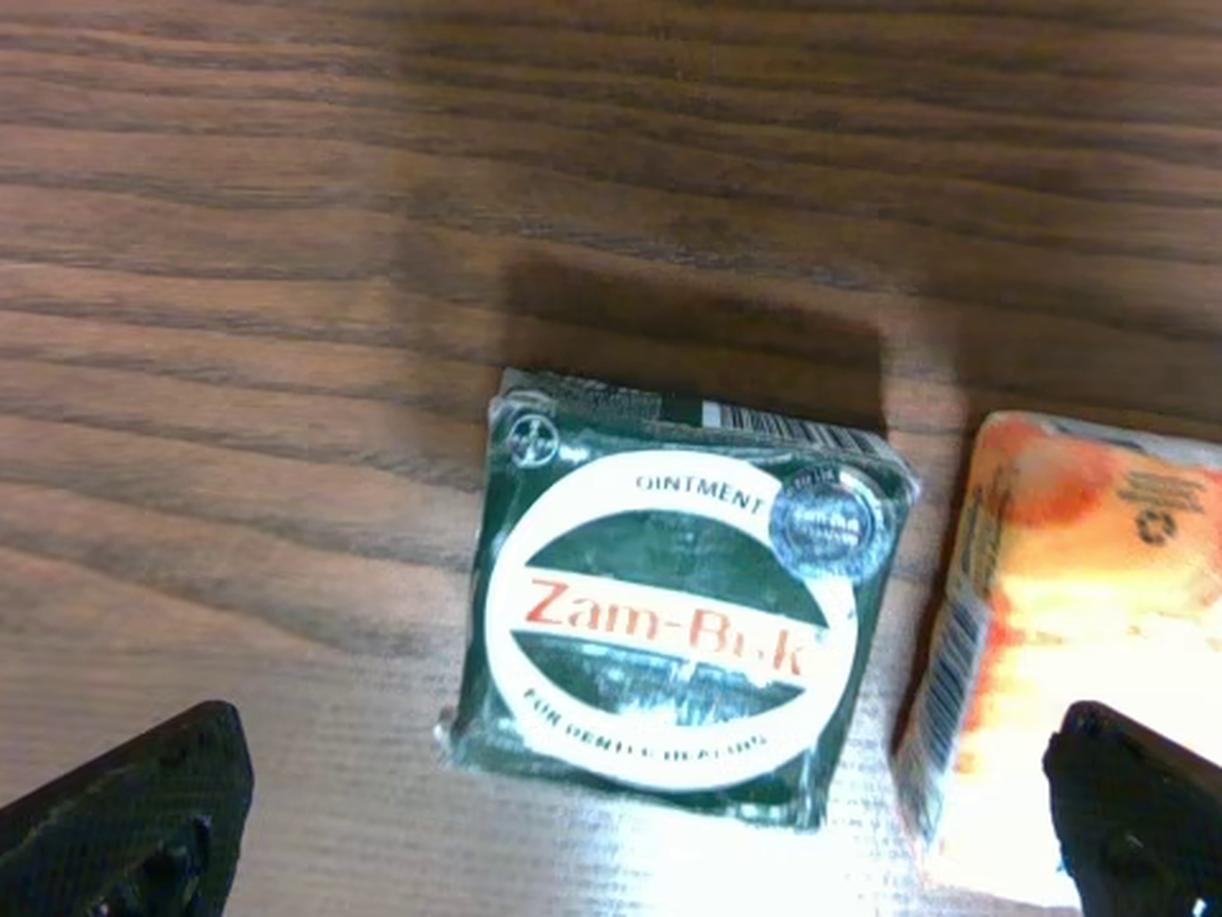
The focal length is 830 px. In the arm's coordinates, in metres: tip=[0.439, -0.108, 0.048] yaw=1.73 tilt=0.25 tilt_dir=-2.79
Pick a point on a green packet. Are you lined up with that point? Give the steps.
Green packet: at (693, 520)
Spot straight below the gripper: (643, 648)
Gap right in the image ~ 0.006 m
Gap up in the image ~ 0.019 m
Image right, in the arm's axes = (cos(yaw), sin(yaw)) = (cos(1.73), sin(1.73)) = (-0.159, 0.987)
Image up, in the arm's axes = (-sin(yaw), cos(yaw)) = (-0.987, -0.159)
Move = gap right * image right + gap up * image up = 0.006 * (-0.159, 0.987) + 0.019 * (-0.987, -0.159) = (-0.020, 0.003) m
New position = tip + move = (0.439, -0.108) + (-0.020, 0.003) = (0.419, -0.105) m
Length of the move = sqrt((-0.020)**2 + 0.003**2) = 0.02022 m
Lined up (within 0.02 m)? 0.02022 >= 0.02, so no
